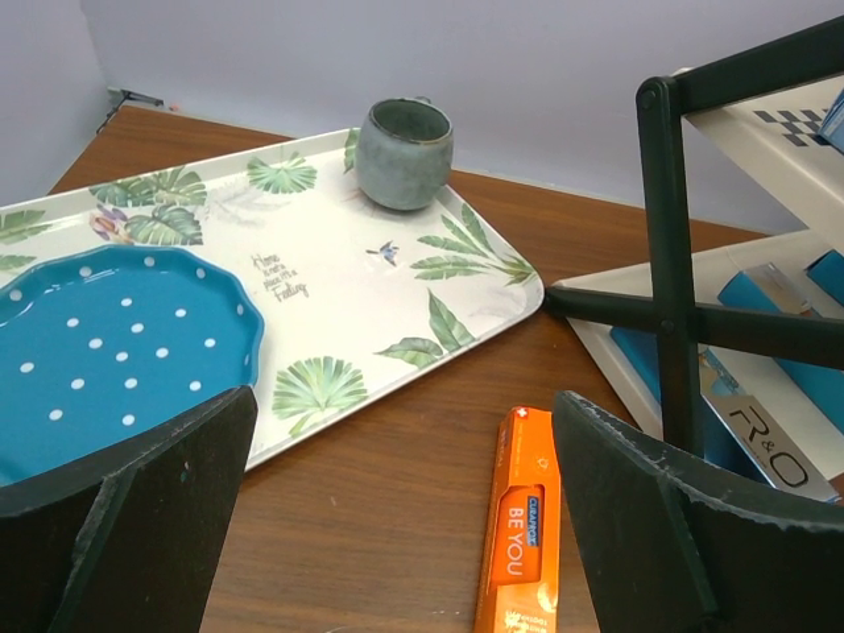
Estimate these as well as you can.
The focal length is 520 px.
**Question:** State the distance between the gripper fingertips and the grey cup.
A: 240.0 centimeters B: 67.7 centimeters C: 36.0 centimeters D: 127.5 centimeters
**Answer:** C

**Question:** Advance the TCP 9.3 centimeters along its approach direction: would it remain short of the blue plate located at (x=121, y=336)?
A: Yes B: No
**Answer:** A

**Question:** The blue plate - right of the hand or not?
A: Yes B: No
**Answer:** B

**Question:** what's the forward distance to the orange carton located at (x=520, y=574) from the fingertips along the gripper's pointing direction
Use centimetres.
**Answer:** 1.2 centimeters

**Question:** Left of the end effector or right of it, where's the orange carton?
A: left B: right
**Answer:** B

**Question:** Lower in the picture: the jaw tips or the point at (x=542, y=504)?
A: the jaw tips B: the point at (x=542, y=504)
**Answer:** B

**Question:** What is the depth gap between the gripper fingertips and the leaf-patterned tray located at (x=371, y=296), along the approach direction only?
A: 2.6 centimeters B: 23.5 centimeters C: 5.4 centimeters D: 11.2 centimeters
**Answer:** B

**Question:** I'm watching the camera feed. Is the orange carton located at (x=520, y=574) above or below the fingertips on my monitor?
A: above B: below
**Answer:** B

